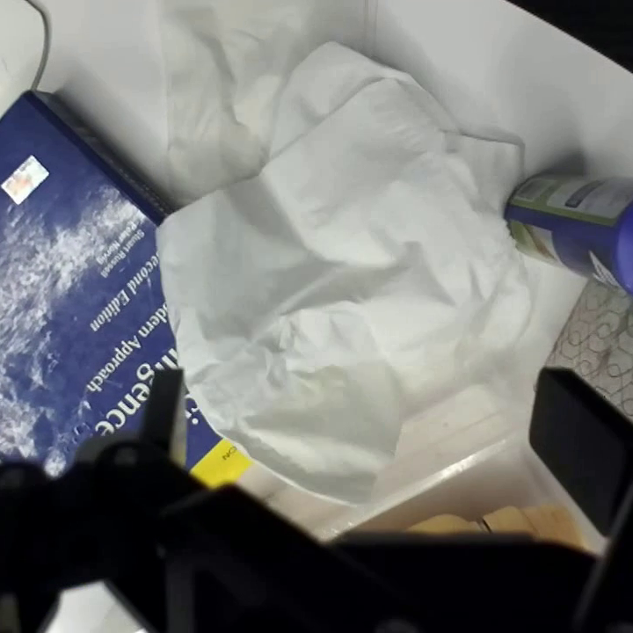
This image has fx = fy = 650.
If the photo were rotated 90 degrees counterclockwise, would the blue book appear below or above the white tissue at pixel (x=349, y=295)?
Below.

To nest the white tissue onto the blue book, which horizontal direction must the white tissue move as the camera sees it: right or left?
Left.

